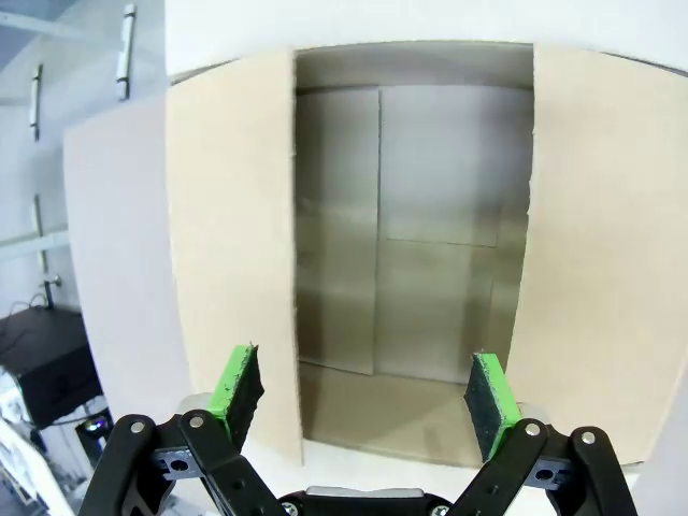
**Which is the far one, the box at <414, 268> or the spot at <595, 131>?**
the box at <414, 268>

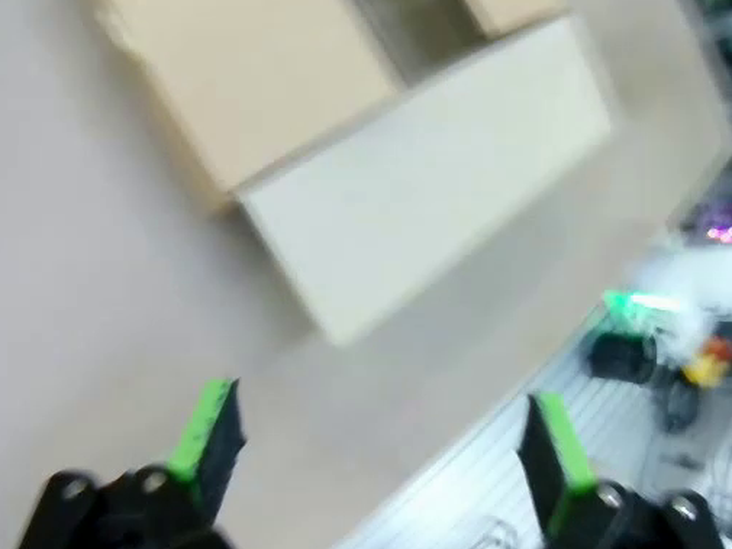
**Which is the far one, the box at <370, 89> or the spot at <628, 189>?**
the spot at <628, 189>

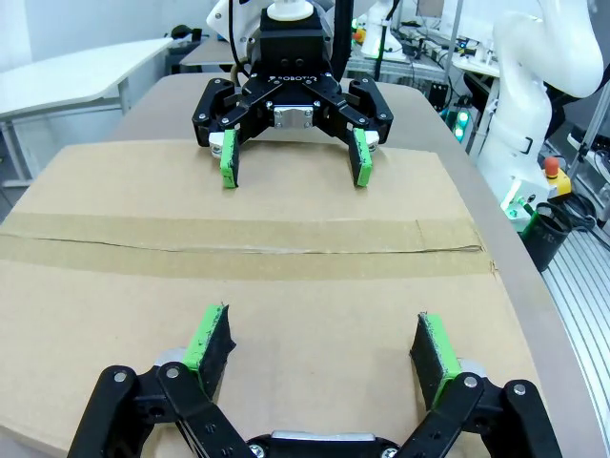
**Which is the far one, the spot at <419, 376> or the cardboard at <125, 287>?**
the cardboard at <125, 287>

